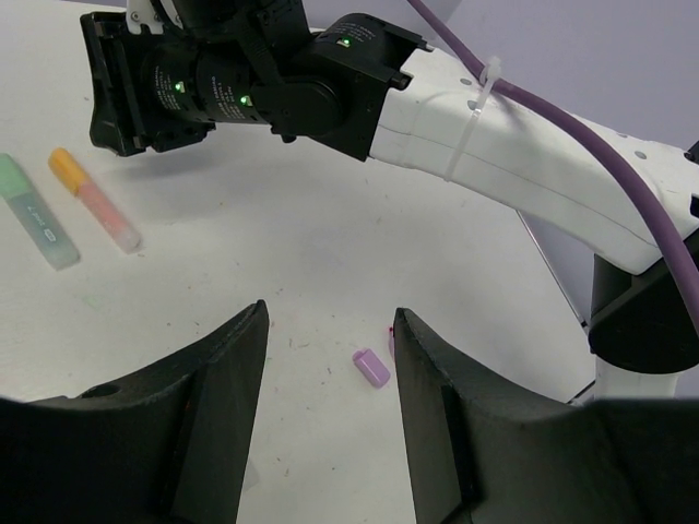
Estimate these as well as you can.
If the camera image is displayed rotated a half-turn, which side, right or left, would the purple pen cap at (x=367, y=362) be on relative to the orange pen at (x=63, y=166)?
left

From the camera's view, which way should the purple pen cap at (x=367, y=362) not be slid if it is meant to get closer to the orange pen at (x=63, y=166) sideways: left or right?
right

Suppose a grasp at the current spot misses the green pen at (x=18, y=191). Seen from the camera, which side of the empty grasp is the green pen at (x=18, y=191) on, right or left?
left

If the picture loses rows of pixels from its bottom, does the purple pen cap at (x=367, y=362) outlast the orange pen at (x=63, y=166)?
no

